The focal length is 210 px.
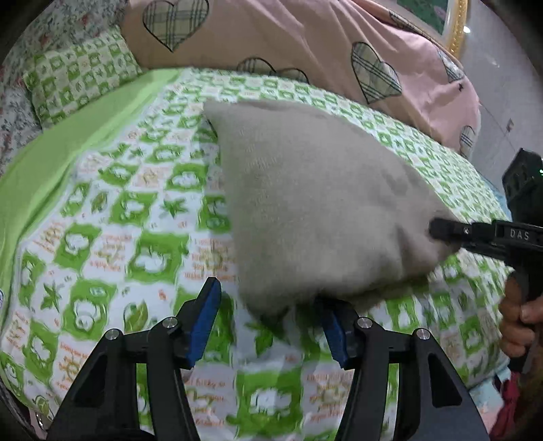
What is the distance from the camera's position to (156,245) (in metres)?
0.151

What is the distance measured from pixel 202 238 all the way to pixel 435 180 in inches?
19.20

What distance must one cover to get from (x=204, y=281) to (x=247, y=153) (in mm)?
108

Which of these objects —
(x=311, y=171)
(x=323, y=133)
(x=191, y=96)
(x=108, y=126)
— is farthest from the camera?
(x=191, y=96)

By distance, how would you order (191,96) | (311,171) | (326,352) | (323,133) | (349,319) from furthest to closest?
(191,96) → (323,133) → (311,171) → (326,352) → (349,319)

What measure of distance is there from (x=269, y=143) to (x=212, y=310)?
0.444ft

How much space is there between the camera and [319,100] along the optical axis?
463mm

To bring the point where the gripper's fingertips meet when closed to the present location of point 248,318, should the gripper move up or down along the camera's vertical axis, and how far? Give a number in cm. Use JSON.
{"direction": "down", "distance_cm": 2.5}

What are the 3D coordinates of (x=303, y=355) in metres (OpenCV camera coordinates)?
(0.023, 0.083, 0.117)

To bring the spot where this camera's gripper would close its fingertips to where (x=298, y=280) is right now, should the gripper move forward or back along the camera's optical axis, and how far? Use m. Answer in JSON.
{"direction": "back", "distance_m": 0.029}

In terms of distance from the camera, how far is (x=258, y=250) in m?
0.124

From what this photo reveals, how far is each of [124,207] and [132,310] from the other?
0.335ft

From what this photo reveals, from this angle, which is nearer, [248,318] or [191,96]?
[248,318]

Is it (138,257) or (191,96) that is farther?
(191,96)

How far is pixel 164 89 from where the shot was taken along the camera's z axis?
0.368 metres

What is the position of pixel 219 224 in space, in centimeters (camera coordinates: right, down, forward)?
(-4.1, -0.2, 17.8)

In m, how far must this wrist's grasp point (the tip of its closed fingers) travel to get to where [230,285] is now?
0.029

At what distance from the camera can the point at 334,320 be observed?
85mm

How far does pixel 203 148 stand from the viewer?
0.834 feet

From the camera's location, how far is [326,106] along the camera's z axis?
45.2cm

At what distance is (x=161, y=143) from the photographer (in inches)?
9.74

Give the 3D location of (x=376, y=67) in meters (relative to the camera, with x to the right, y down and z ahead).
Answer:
(0.342, -0.502, 0.448)

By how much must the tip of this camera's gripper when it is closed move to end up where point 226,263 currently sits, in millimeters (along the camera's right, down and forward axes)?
(-30, -7, 23)

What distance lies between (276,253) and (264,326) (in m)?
0.052

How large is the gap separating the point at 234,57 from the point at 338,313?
66.4cm

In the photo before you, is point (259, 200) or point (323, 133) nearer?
point (259, 200)

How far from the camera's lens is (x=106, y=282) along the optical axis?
11.7 centimetres
